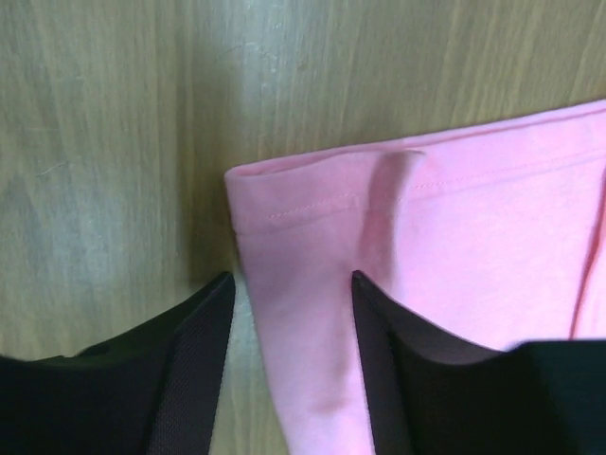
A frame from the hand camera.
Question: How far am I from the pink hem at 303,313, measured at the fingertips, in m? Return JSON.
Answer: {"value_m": 0.025}

